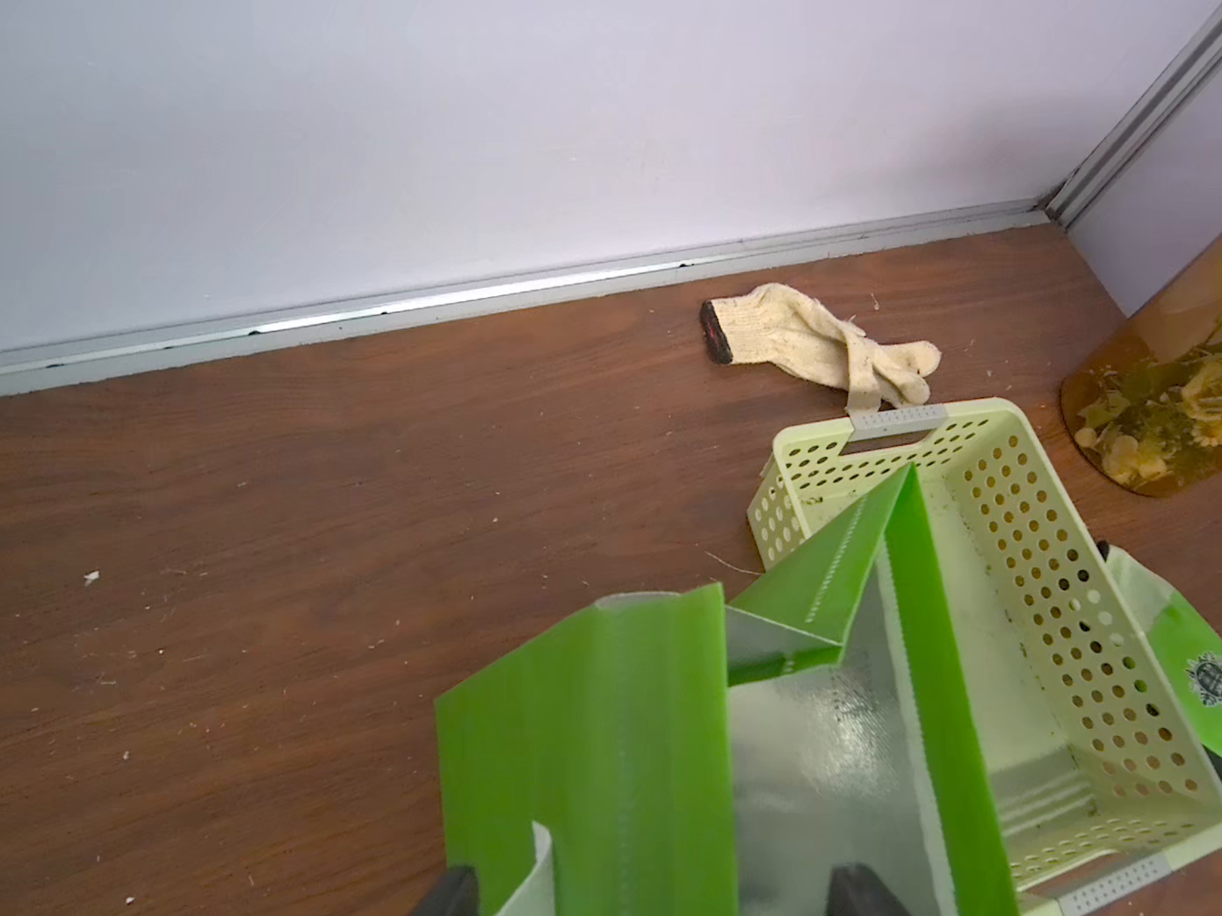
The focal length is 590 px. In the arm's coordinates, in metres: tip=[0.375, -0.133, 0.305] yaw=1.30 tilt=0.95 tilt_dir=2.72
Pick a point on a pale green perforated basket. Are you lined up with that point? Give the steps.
Pale green perforated basket: at (1081, 608)
Where the gripper would land if lowered straight down: (551, 862)
Offset right in the picture ≈ 0.360 m
Offset up in the picture ≈ 0.148 m
Picture right, in the arm's axes = (cos(yaw), sin(yaw)) = (cos(1.30), sin(1.30)) = (0.267, 0.964)
Picture up, in the arm's axes = (-sin(yaw), cos(yaw)) = (-0.964, 0.267)
Move = offset right × picture right + offset up × picture up = 0.360 × (0.267, 0.964) + 0.148 × (-0.964, 0.267) = (-0.047, 0.387) m
Goal = tip + move = (0.375, -0.133) + (-0.047, 0.387) = (0.328, 0.254) m
Distance to move = √((-0.047)² + 0.387²) = 0.390 m
Lined up (within 0.02 m)? 0.390 ≥ 0.02, so no
